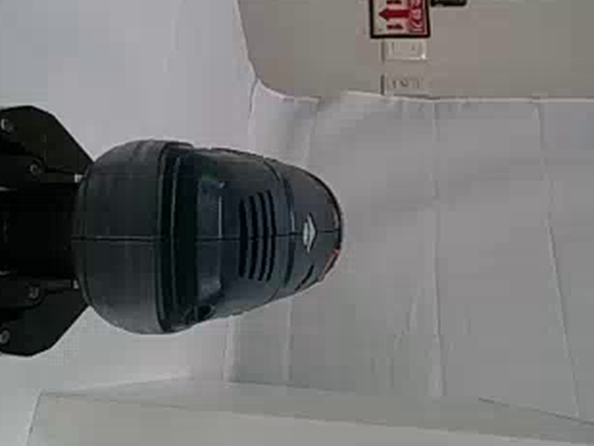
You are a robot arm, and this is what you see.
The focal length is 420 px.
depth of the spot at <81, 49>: 28.9 cm.
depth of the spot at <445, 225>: 87.4 cm.
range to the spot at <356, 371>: 77.9 cm.
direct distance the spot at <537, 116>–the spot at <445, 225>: 34.5 cm.
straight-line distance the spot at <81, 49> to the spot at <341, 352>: 67.0 cm.
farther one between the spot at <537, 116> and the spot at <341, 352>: The spot at <537, 116>.
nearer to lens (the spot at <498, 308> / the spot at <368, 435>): The spot at <368, 435>.
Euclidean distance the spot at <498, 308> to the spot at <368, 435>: 67.9 cm.
